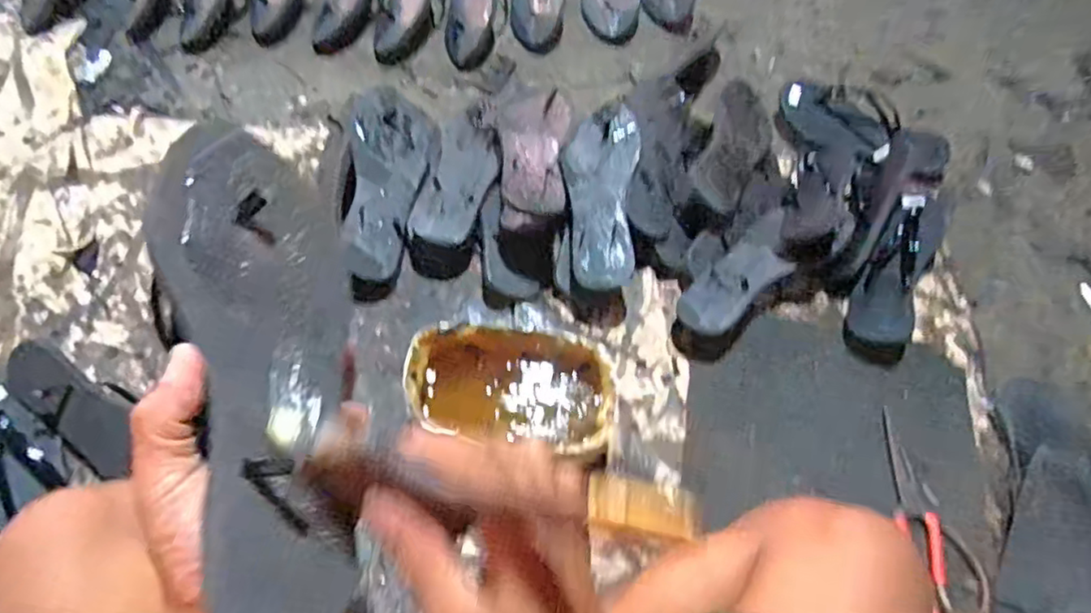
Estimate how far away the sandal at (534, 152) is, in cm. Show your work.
Edges: (540, 92), (540, 216)
Actual size ≈ 13.9 cm
Size in the image = 216 - 92 = 124 px
Focal length ≈ 640 px
Distance = focal length × actual size / size in the image = 640 × 13.9 / 124 = 71.7 cm
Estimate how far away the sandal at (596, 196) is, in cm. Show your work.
Edges: (607, 103), (596, 291)
Actual size ≈ 21.3 cm
Size in the image = √((607 - 596)² + (291 - 103)²) = 188 px
Distance = focal length × actual size / size in the image = 640 × 21.3 / 188 = 72.5 cm
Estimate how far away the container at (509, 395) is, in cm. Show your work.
Edges: (405, 361), (615, 408)
Actual size ≈ 21.8 cm
Size in the image = √((615 - 405)² + (408 - 361)²) = 215 px
Distance = focal length × actual size / size in the image = 640 × 21.8 / 215 = 64.9 cm
